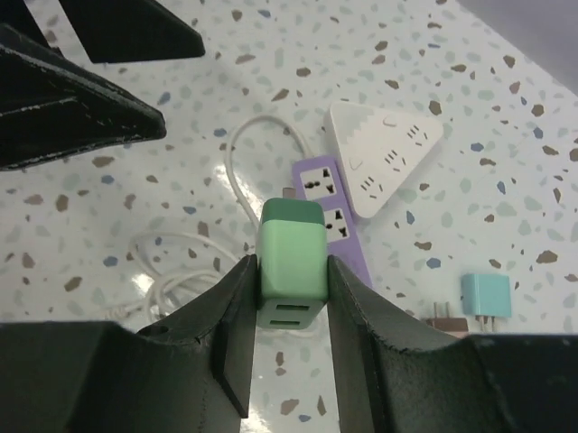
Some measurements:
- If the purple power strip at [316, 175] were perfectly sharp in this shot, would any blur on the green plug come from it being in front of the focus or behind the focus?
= in front of the focus
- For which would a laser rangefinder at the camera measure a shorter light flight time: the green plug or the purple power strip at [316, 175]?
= the green plug
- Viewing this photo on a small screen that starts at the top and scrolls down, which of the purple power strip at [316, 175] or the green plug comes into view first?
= the purple power strip
